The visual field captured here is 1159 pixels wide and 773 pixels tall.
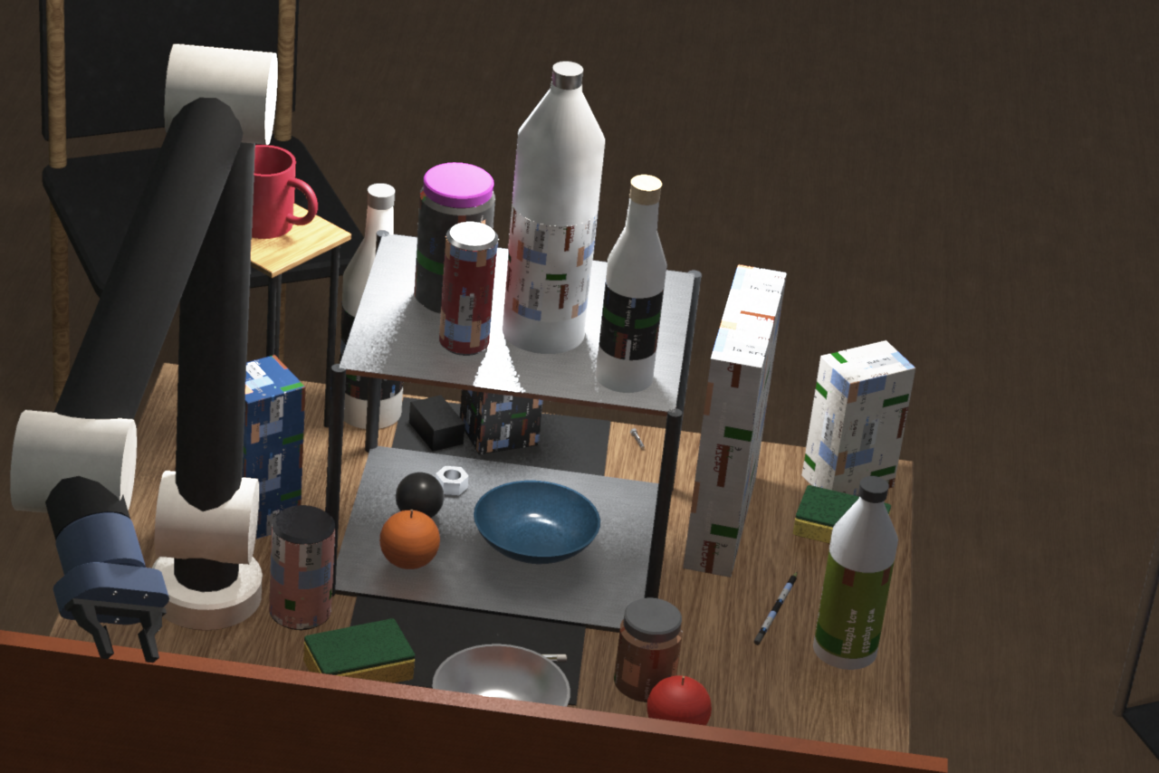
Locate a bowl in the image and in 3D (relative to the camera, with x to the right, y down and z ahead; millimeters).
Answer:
(536, 520), at (-48, 151, 3178)

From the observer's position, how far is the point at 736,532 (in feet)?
10.186

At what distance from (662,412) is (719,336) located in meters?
0.179

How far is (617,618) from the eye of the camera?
3.051 m

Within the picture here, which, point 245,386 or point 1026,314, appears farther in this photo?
point 1026,314

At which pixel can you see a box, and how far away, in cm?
(857, 417), 321.5 cm

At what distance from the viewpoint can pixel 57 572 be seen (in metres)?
4.441

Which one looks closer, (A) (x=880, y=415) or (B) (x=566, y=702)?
(B) (x=566, y=702)

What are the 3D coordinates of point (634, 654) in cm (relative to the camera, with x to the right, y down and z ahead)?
(5.6, 27.6, 291.3)

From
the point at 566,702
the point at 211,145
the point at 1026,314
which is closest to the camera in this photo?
the point at 211,145

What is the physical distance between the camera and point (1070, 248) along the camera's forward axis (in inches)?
218.84

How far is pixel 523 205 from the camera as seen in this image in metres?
2.865

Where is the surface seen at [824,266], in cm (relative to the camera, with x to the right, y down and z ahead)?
(46.9, -23.0, 541.9)

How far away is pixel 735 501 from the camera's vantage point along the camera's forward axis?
121.34 inches

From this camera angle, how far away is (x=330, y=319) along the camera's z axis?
3.228 metres

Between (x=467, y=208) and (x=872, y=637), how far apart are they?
62.7 cm

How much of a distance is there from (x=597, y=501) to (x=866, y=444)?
0.316 metres

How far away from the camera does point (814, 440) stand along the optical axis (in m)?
3.272

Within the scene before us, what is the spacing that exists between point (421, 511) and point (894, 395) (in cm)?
55.6
